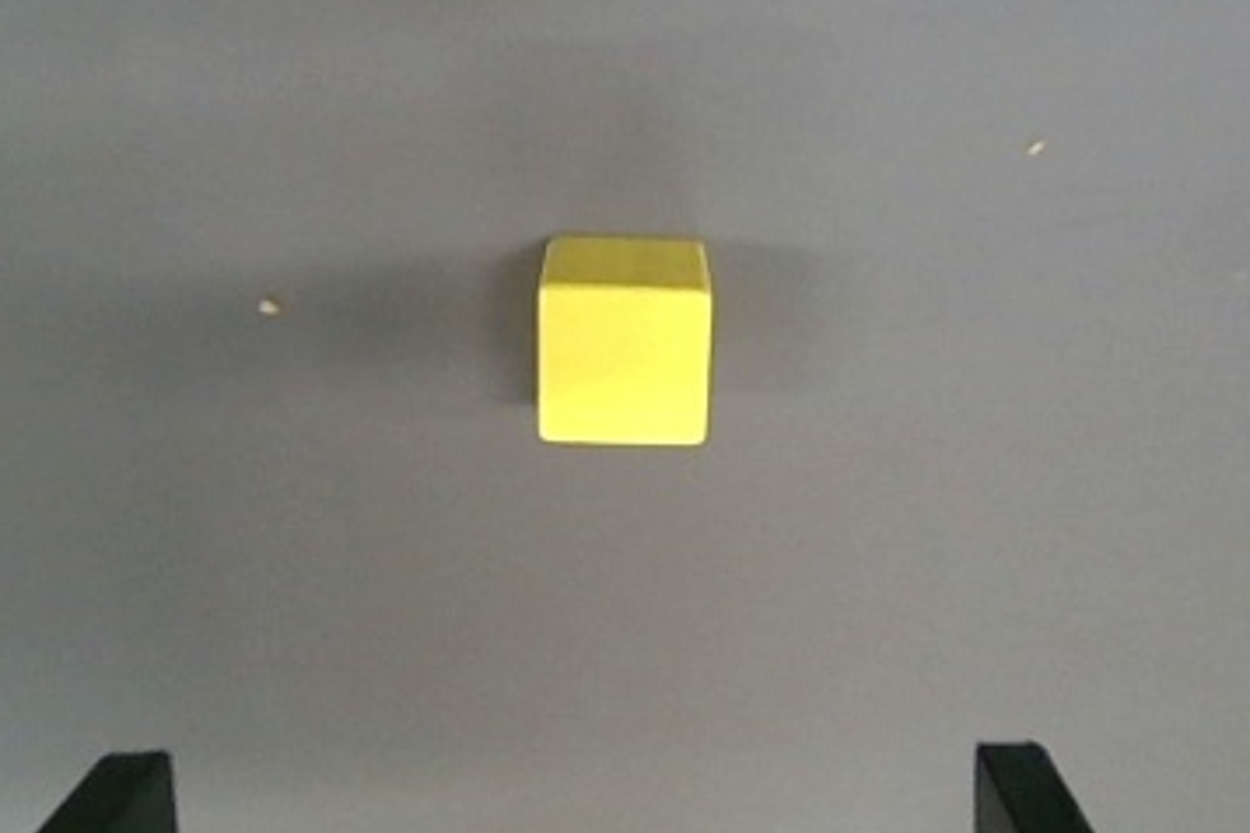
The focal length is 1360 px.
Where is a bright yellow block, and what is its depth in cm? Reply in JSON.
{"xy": [625, 299], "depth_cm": 38.2}
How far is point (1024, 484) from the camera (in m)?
0.455
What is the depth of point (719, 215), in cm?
42.3
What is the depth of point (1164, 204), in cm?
42.2
